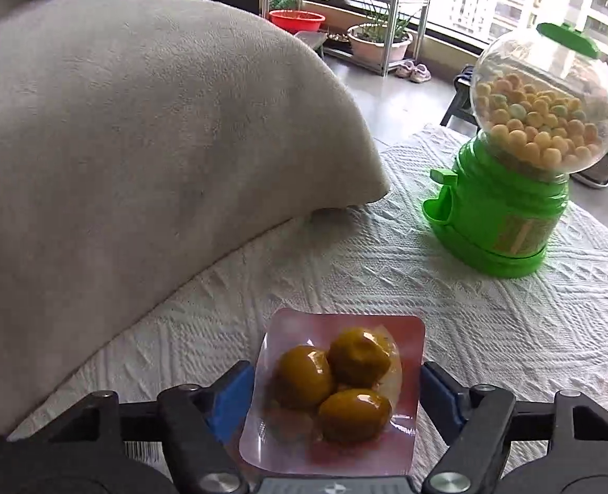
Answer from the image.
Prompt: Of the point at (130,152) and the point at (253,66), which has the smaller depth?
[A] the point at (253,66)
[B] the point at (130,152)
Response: B

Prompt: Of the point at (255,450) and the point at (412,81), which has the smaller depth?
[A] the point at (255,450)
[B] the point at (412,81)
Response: A

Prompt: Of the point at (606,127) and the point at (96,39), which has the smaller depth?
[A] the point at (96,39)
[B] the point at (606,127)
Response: A

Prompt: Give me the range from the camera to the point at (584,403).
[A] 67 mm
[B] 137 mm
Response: A

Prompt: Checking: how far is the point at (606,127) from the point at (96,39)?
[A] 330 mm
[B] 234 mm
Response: B

